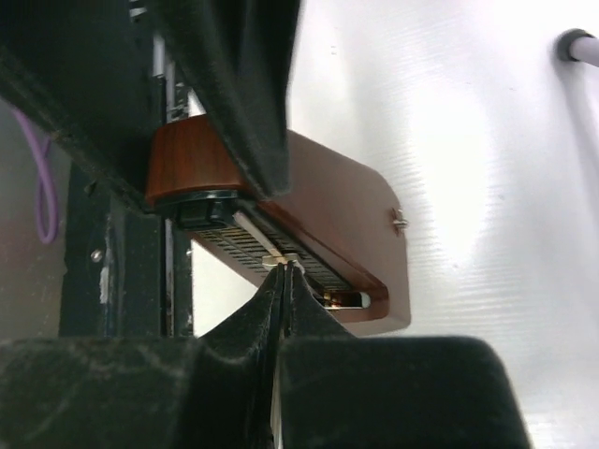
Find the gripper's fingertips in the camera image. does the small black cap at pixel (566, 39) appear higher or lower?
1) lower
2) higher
2)
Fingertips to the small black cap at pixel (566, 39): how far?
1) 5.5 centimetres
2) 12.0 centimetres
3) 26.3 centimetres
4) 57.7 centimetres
3)
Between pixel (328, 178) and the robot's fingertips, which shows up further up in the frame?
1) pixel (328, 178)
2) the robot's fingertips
1)
